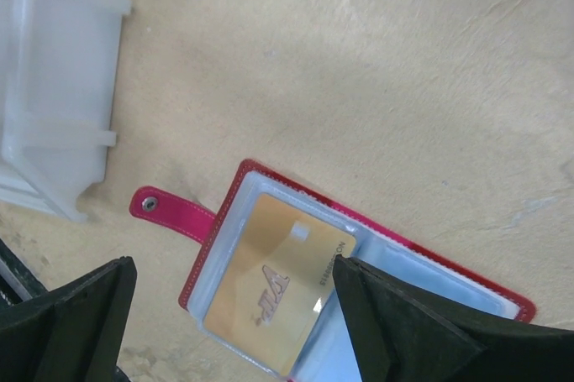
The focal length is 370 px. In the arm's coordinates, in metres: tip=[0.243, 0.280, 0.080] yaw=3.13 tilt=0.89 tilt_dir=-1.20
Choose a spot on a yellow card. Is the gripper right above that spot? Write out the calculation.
Yellow card: at (276, 285)
Going straight down, the gripper lands at: (274, 259)
Gap right in the picture ~ 0.000 m
Gap up in the picture ~ -0.014 m
Picture right, in the arm's axes = (cos(yaw), sin(yaw)) = (cos(3.13), sin(3.13)) = (-1.000, 0.012)
Picture up, in the arm's axes = (-sin(yaw), cos(yaw)) = (-0.012, -1.000)
Move = gap right * picture right + gap up * picture up = 0.000 * (-1.000, 0.012) + (-0.014) * (-0.012, -1.000) = (0.000, 0.014) m
New position = tip + move = (0.243, 0.280) + (0.000, 0.014) = (0.243, 0.294) m
Length of the move = sqrt(0.000**2 + 0.014**2) = 0.014 m
Lined up (within 0.02 m)? 0.014 < 0.02, so yes
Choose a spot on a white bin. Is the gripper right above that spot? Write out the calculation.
White bin: at (29, 157)
Going straight down, the gripper lands at: (274, 259)
Gap right in the picture ~ -0.121 m
Gap up in the picture ~ 0.056 m
Picture right, in the arm's axes = (cos(yaw), sin(yaw)) = (cos(3.13), sin(3.13)) = (-1.000, 0.012)
Picture up, in the arm's axes = (-sin(yaw), cos(yaw)) = (-0.012, -1.000)
Move = gap right * picture right + gap up * picture up = -0.121 * (-1.000, 0.012) + 0.056 * (-0.012, -1.000) = (0.120, -0.057) m
New position = tip + move = (0.243, 0.280) + (0.120, -0.057) = (0.363, 0.223) m
Length of the move = sqrt(0.120**2 + (-0.057)**2) = 0.133 m
Lined up (within 0.02 m)? 0.133 >= 0.02, so no
